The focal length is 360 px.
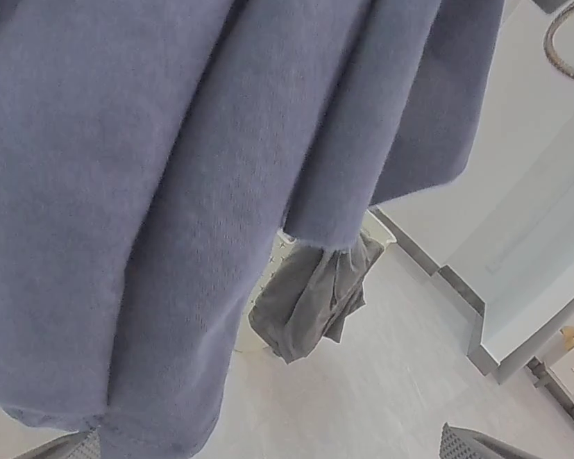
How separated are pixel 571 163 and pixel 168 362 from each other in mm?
2641

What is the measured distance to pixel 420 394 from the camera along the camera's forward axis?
1077mm

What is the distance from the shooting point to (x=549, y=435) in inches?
58.35

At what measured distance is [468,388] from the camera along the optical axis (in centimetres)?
133.2

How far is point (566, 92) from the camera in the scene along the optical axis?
1871 millimetres

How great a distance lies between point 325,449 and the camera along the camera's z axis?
67.3cm

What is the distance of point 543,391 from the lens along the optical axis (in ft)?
6.338

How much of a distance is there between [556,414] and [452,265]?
1.209m

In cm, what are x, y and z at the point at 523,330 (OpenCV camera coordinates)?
(110.3, 45.2, 146.4)

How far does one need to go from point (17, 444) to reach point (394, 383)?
99.5cm

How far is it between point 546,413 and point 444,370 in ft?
3.539

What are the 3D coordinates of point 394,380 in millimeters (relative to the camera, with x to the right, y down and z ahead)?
(342, 467, 1051)

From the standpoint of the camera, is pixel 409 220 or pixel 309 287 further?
pixel 409 220

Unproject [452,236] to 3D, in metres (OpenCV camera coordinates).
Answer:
(1.095, 0.037, 2.284)

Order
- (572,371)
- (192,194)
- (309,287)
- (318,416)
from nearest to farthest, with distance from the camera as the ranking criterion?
(192,194) < (309,287) < (318,416) < (572,371)

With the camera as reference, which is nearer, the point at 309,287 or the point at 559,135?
the point at 309,287

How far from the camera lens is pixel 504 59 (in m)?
2.026

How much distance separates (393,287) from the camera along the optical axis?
1712mm

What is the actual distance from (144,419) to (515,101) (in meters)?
2.593

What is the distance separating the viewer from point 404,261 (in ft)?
7.317

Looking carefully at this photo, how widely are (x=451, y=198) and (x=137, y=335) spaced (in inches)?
96.42

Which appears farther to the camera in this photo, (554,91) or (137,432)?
(554,91)

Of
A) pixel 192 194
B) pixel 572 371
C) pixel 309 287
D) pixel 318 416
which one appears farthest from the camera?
pixel 572 371
